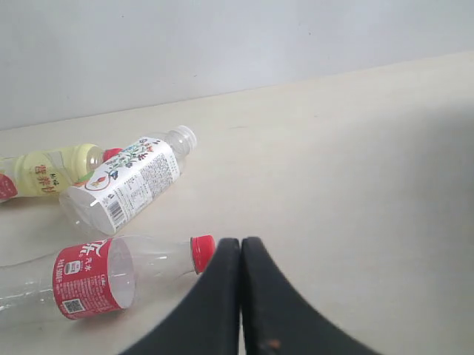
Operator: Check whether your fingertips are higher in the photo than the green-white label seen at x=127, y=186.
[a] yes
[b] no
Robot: [b]
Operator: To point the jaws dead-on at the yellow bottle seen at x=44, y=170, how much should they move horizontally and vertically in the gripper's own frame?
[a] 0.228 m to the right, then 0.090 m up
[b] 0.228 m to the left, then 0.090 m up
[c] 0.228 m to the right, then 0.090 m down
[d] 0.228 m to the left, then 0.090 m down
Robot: [d]
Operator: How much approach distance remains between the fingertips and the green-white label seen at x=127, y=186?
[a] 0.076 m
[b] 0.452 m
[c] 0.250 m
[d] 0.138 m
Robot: [c]
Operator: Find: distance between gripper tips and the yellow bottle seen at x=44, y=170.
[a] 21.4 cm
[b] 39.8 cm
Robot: [b]
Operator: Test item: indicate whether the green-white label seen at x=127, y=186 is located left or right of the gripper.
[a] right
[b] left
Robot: [b]
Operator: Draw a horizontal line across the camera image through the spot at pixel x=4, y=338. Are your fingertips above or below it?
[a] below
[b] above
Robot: [b]
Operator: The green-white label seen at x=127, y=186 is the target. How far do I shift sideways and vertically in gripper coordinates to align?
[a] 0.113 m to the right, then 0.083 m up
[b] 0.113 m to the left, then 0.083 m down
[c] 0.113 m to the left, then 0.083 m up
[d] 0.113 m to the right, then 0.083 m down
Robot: [b]
